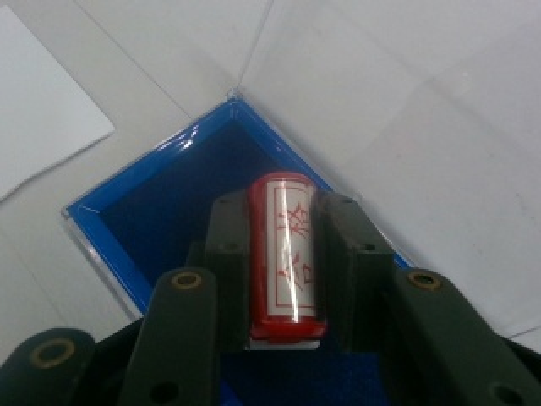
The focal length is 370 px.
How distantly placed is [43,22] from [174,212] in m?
0.136

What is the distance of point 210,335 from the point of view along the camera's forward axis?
0.056m

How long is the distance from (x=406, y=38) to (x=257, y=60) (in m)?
0.085

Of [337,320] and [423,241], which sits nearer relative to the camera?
[337,320]

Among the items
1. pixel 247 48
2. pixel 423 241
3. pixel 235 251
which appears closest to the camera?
pixel 235 251

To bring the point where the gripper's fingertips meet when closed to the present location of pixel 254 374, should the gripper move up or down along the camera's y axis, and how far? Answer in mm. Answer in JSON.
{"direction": "down", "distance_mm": 49}

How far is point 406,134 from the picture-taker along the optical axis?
0.179 meters

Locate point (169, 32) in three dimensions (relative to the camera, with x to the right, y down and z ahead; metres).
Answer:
(-0.053, -0.089, 0.189)

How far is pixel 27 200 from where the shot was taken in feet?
0.479

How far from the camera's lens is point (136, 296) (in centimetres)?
12.3

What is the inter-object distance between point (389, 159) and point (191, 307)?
13.6 centimetres

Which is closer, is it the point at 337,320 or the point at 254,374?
the point at 337,320

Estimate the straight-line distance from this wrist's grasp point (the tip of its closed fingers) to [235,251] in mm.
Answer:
38

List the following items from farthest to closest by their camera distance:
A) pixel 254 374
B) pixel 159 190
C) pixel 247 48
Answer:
pixel 247 48
pixel 159 190
pixel 254 374

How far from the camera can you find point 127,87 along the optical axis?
17.3cm

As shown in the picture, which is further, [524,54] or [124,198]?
[524,54]

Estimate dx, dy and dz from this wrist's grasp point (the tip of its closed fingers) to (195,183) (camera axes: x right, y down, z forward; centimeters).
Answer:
(-3.2, -1.4, 2.9)

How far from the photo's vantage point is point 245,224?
0.088m

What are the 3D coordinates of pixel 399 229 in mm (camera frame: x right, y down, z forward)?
(55, 11, 160)

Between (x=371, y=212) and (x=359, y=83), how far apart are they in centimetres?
7.0

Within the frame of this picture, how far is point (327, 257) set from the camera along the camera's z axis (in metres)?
0.088

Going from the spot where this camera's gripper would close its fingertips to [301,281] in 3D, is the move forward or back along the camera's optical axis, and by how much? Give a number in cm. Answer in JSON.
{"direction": "back", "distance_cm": 2.6}

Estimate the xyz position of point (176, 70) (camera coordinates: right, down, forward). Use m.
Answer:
(-0.047, -0.066, 0.180)

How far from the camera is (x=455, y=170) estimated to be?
17.5 centimetres

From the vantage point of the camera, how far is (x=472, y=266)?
157 mm
